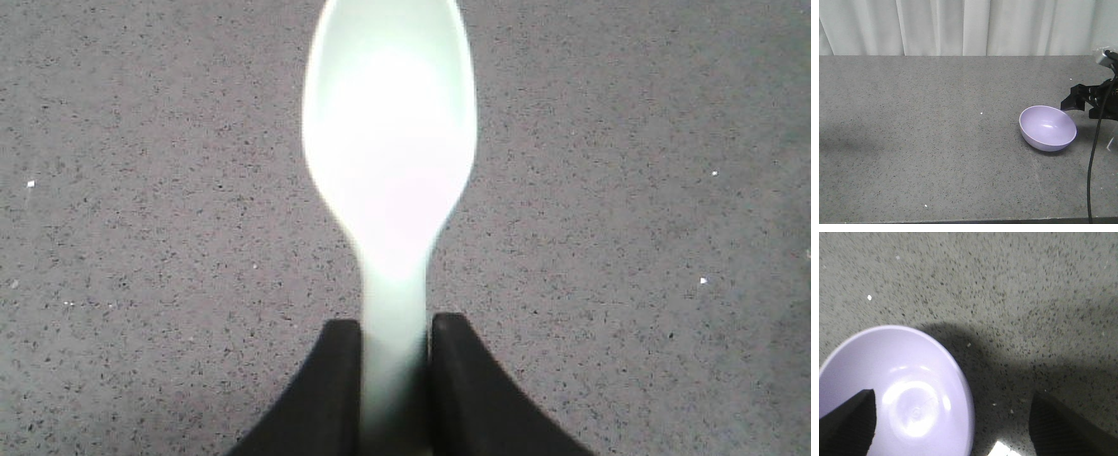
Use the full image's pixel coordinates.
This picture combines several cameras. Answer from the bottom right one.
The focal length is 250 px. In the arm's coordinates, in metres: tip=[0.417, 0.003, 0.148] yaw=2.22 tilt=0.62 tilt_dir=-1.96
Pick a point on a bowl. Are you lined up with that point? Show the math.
Bowl: pixel (894, 399)
Going straight down, the gripper lands at: (972, 404)
Error right in the picture ≈ -0.080 m
Error up in the picture ≈ -0.002 m
Picture right, in the arm's axes = (cos(yaw), sin(yaw)) = (cos(2.22), sin(2.22)) = (-0.605, 0.797)
Picture up, in the arm's axes = (-sin(yaw), cos(yaw)) = (-0.797, -0.605)
Move = error right · picture right + error up · picture up = -0.080 · (-0.605, 0.797) + (-0.002) · (-0.797, -0.605) = (0.050, -0.063) m
New position = tip + move = (0.417, 0.003) + (0.050, -0.063) = (0.467, -0.060) m
Distance to move = √(0.050² + (-0.063)²) = 0.080 m
Lined up (within 0.02 m)? 0.080 ≥ 0.02, so no
